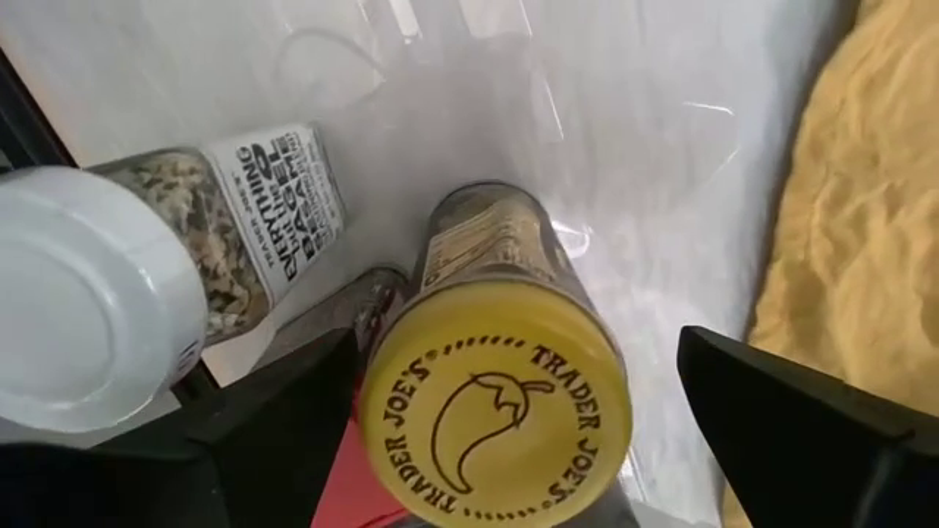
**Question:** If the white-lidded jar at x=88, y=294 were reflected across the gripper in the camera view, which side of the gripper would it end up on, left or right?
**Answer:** right

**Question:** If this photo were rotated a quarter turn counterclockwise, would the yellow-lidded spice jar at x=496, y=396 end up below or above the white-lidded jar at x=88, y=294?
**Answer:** above

